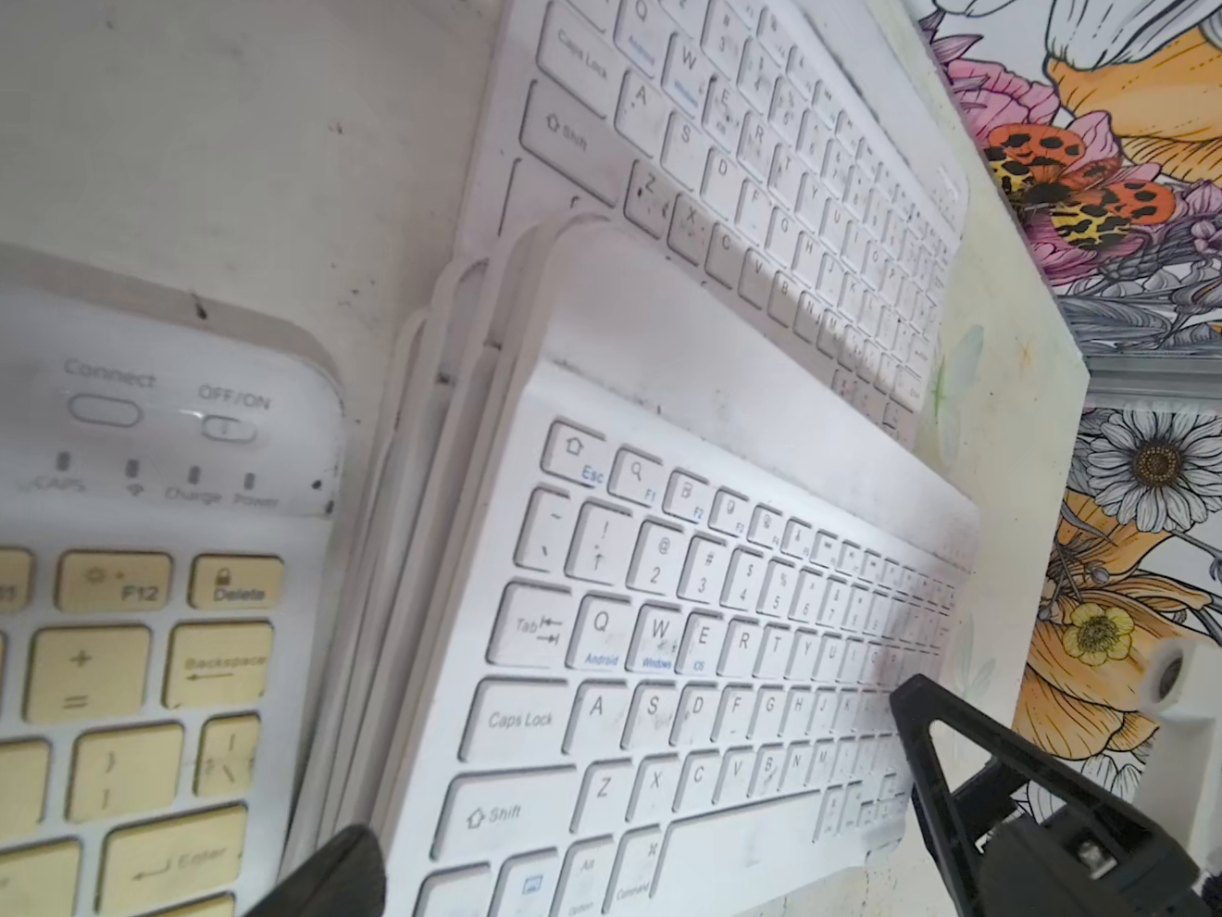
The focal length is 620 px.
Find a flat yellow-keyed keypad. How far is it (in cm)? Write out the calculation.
Position in the image: (43, 707)
Edges: (86, 627), (88, 718)
Span in the image = sqrt((88 - 86)^2 + (718 - 627)^2) = 91 px
Actual span: about 1.5 cm
Distance = focal length * actual span / span in the image = 620 * 1.5 / 91 = 10.2 cm
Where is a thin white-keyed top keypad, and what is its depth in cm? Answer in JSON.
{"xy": [691, 665], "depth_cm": 15.6}
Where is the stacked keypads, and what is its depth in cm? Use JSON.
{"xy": [450, 359], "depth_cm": 12.0}
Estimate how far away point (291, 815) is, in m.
0.13
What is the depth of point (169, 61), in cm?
10.0
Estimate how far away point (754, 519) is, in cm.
16.4
